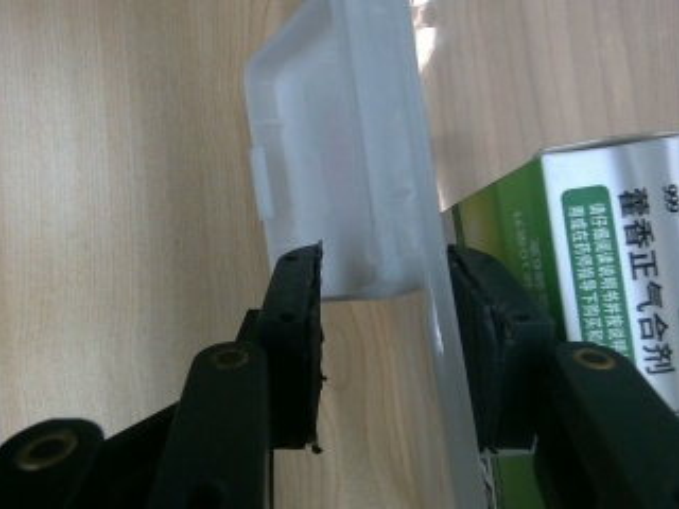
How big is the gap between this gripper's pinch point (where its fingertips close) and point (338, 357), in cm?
7.2

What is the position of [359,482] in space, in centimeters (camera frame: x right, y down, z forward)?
(0.8, 8.6, 17.3)

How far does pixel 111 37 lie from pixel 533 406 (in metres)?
0.197

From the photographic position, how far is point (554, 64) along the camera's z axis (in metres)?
0.181

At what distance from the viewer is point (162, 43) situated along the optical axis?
0.597 ft

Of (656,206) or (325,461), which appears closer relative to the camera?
(656,206)

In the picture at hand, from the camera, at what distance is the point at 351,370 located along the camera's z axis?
0.176 meters

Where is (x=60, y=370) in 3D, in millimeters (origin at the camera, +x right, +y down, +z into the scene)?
(-106, 44, 176)

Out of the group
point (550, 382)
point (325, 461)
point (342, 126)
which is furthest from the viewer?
point (325, 461)

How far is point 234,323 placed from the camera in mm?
177

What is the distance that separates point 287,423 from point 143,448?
0.94 inches

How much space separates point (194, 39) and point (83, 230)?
8.6cm

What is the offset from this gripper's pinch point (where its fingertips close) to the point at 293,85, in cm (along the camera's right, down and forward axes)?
(-2.2, -5.2, 1.1)

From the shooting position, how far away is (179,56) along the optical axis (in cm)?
18.2

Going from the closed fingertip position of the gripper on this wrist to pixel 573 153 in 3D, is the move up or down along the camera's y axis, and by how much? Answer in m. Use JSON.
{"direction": "up", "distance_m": 0.025}

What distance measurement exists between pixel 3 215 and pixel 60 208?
22 mm

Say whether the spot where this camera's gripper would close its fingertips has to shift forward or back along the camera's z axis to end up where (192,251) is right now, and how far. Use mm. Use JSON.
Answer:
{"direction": "forward", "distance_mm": 66}

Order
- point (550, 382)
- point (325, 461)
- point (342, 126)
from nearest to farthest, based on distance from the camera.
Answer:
1. point (550, 382)
2. point (342, 126)
3. point (325, 461)

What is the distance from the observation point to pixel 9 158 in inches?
7.05

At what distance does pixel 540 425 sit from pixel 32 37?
0.718 feet

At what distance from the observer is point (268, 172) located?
0.125 m

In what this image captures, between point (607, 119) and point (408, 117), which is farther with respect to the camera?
point (607, 119)

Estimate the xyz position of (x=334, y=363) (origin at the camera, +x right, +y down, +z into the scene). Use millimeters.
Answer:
(-2, 42, 176)

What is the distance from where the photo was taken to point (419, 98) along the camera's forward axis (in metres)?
0.082

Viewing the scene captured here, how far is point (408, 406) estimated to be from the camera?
0.175 m
